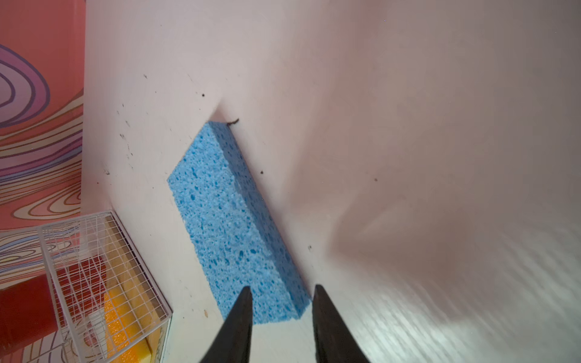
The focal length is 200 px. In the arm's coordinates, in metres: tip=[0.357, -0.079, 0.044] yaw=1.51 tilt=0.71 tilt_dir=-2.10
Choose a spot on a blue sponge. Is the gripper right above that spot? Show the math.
Blue sponge: at (234, 236)
Spot straight below the gripper: (308, 266)
Gap right in the picture ≈ -0.042 m
Gap up in the picture ≈ 0.012 m
Picture right, in the arm's axes = (cos(yaw), sin(yaw)) = (cos(1.51), sin(1.51)) = (0.061, 0.998)
Picture up, in the arm's axes = (-sin(yaw), cos(yaw)) = (-0.998, 0.061)
Move = gap right · picture right + gap up · picture up = -0.042 · (0.061, 0.998) + 0.012 · (-0.998, 0.061) = (-0.015, -0.041) m
New position = tip + move = (0.357, -0.079) + (-0.015, -0.041) = (0.342, -0.120) m
Length of the move = √((-0.015)² + (-0.041)²) = 0.044 m
Lined up (within 0.02 m)? 0.044 ≥ 0.02, so no
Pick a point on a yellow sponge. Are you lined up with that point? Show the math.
Yellow sponge: at (113, 304)
Spot straight below the gripper: (308, 266)
Gap right in the picture ≈ -0.305 m
Gap up in the picture ≈ -0.154 m
Picture right, in the arm's axes = (cos(yaw), sin(yaw)) = (cos(1.51), sin(1.51)) = (0.061, 0.998)
Picture up, in the arm's axes = (-sin(yaw), cos(yaw)) = (-0.998, 0.061)
Move = gap right · picture right + gap up · picture up = -0.305 · (0.061, 0.998) + (-0.154) · (-0.998, 0.061) = (0.135, -0.314) m
New position = tip + move = (0.357, -0.079) + (0.135, -0.314) = (0.492, -0.393) m
Length of the move = √(0.135² + (-0.314)²) = 0.342 m
Lined up (within 0.02 m)? 0.342 ≥ 0.02, so no
